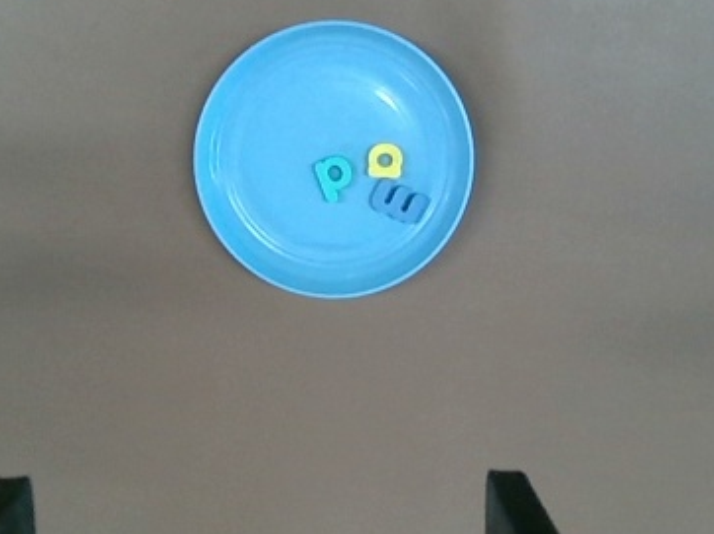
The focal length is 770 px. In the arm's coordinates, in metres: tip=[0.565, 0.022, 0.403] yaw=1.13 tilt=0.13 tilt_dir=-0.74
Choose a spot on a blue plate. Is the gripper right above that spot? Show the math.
Blue plate: pixel (308, 205)
Going straight down, the gripper lands at: (317, 171)
Gap right in the image: about -0.007 m
Gap up in the image: about -0.027 m
Image right, in the arm's axes = (cos(yaw), sin(yaw)) = (cos(1.13), sin(1.13)) = (0.427, 0.904)
Image up, in the arm's axes = (-sin(yaw), cos(yaw)) = (-0.904, 0.427)
Move = gap right * image right + gap up * image up = -0.007 * (0.427, 0.904) + (-0.027) * (-0.904, 0.427) = (0.021, -0.018) m
Target = tip + move = (0.565, 0.022) + (0.021, -0.018) = (0.586, 0.004) m
Length of the move = sqrt(0.021^2 + (-0.018)^2) = 0.028 m
Lined up (within 0.02 m)? 0.028 >= 0.02, so no
